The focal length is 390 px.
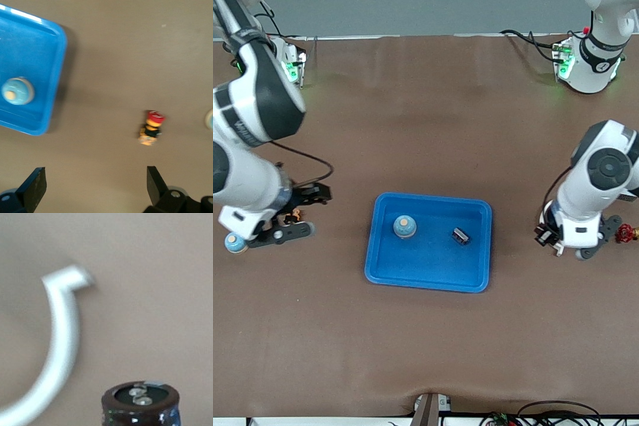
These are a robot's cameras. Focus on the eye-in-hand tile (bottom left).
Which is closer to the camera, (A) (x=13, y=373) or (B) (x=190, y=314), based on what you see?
(B) (x=190, y=314)

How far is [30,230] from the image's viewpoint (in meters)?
0.290

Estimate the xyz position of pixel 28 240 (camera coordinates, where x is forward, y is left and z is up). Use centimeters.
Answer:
(29.1, 5.6, 5.7)

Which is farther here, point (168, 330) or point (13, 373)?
point (13, 373)

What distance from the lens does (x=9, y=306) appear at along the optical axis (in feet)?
0.982

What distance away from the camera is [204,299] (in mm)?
277

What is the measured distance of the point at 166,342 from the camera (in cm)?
28.5

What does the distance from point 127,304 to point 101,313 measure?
2.0 cm

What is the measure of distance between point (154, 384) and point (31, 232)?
0.176 meters

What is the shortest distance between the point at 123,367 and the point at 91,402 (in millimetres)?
37

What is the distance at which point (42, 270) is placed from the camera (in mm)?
292

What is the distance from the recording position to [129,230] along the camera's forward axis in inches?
11.01

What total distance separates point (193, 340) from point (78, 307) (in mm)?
89

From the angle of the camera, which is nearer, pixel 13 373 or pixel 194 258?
pixel 194 258

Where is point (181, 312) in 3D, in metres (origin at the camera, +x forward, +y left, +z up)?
(0.281, -0.056, 0.005)

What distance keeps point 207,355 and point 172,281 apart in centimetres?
6.2

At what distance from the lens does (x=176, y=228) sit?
10.80 inches

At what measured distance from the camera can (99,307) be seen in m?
0.289

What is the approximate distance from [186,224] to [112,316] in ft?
0.284

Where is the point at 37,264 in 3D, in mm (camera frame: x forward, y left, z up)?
(292, 49, 40)

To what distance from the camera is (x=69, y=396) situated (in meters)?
0.301
